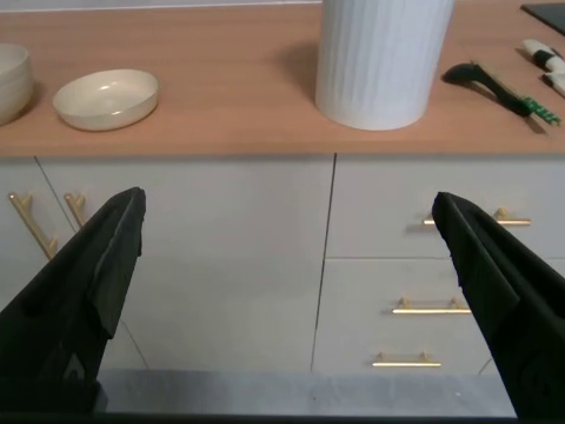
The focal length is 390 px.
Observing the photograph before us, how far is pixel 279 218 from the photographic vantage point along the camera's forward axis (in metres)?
0.48

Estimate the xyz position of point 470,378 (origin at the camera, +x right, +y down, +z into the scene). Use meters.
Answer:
(0.409, 0.364, 0.855)

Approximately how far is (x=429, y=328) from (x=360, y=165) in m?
0.38

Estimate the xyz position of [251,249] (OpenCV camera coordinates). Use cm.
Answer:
(-4.3, 5.0, 51.9)

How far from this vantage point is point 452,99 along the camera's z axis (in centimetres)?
44.6

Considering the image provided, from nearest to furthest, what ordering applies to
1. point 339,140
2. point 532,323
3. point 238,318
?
point 532,323, point 339,140, point 238,318

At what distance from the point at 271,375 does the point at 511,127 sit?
2.238ft

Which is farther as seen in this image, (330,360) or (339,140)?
(330,360)

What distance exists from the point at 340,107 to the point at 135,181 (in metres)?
0.24

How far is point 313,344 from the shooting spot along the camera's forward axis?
702mm

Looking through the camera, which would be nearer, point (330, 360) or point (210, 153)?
point (210, 153)

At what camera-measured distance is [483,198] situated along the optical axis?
45.6 cm

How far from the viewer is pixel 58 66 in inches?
20.55

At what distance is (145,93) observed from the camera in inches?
17.63

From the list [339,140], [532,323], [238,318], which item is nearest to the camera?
[532,323]

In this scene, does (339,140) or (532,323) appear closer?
(532,323)

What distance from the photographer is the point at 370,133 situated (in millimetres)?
393

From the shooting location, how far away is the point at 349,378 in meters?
0.85

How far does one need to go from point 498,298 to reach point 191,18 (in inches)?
27.72

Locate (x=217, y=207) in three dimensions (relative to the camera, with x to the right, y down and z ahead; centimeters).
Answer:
(-8.0, -0.5, 46.5)

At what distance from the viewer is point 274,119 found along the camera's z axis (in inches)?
16.23

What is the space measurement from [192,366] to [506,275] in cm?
79.5

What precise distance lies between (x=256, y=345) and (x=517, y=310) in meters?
0.67
